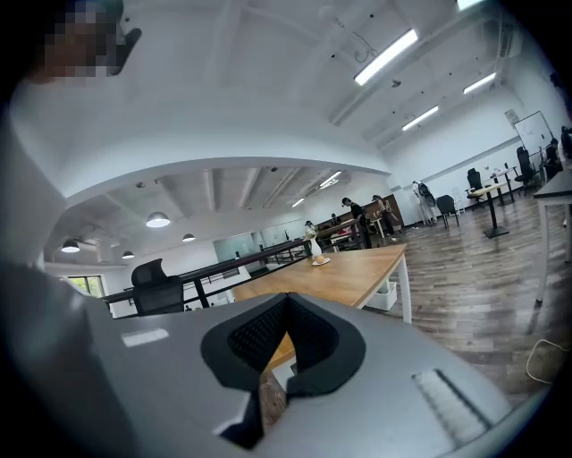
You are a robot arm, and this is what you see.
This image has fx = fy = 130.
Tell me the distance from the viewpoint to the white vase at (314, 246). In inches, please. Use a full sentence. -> The estimated depth of the white vase at (314, 246) from the camera is 56.8 in.
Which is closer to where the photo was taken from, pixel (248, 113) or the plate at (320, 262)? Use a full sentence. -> In the depth comparison of pixel (248, 113) and the plate at (320, 262), the closer one is the plate at (320, 262).
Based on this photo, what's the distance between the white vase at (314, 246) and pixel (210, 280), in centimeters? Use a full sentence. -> The estimated distance from pixel (210, 280) to the white vase at (314, 246) is 661.0 cm.
